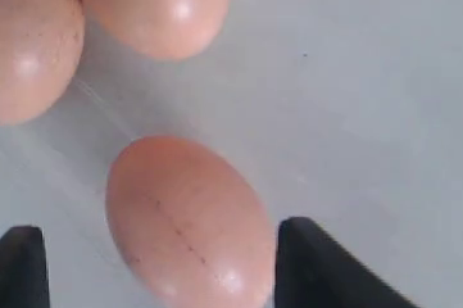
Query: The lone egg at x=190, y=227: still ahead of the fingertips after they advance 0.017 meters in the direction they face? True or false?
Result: True
